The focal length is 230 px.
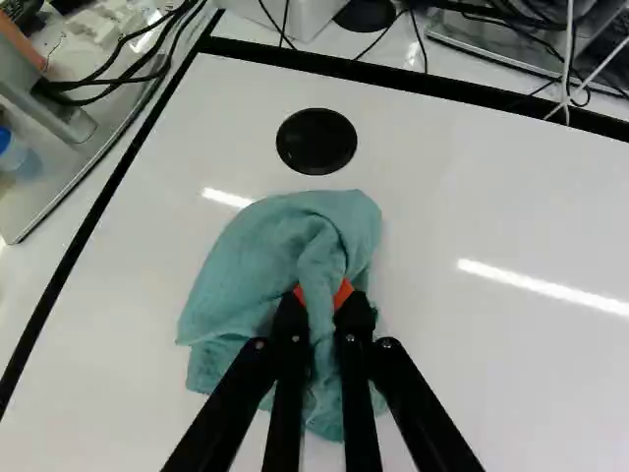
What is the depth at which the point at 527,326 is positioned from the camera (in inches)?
7.90

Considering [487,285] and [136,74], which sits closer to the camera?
[487,285]

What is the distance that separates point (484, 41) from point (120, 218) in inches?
18.26

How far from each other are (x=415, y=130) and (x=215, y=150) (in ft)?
0.732

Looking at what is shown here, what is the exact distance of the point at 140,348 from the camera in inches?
7.81

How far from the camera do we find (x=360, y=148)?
25.7 cm

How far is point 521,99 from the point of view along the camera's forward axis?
0.893 feet

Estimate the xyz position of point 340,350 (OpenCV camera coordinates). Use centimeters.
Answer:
(1.0, 5.4, 12.0)

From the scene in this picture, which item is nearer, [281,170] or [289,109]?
[281,170]

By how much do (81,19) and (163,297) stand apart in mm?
569

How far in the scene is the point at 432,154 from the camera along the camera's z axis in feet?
0.831

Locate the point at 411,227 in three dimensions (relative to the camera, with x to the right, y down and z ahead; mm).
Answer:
(88, -18, 230)

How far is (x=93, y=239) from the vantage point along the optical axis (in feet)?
0.743

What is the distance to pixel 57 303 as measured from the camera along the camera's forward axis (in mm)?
209

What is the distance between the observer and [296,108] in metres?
0.273

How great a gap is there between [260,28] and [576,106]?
1.328 ft

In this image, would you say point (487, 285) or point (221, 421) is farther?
point (487, 285)

